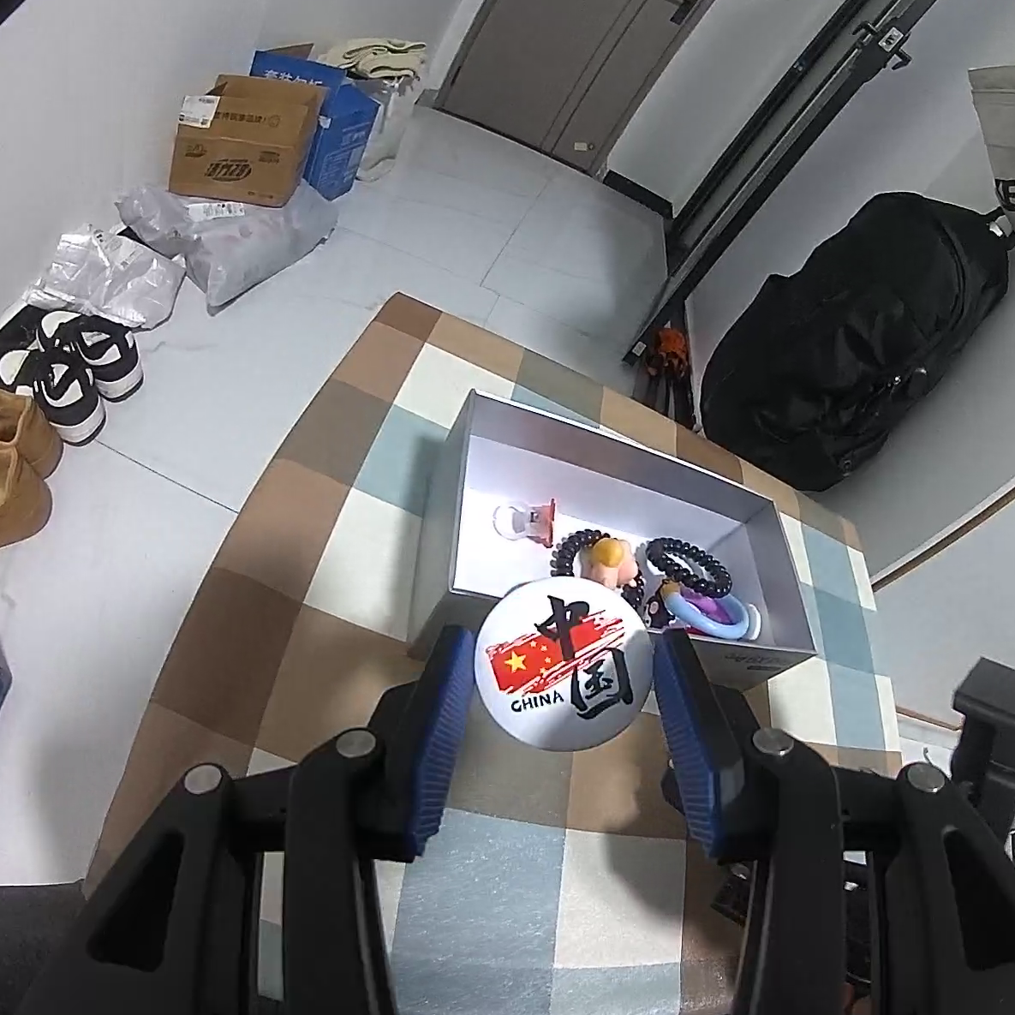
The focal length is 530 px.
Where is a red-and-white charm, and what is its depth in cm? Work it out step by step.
Pixel: (565, 665)
Opposite edges: (564, 576), (564, 750)
Size in the image = 750 − 576 = 174 px
Real size ≈ 4.0 cm
Distance = focal length × real size / size in the image = 530 × 4.0 / 174 = 12.2 cm
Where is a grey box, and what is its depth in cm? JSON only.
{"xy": [614, 445], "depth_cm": 24.5}
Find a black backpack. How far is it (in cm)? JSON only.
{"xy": [862, 351], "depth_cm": 47.0}
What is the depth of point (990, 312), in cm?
43.0
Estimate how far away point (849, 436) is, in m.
0.53
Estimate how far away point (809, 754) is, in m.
0.07
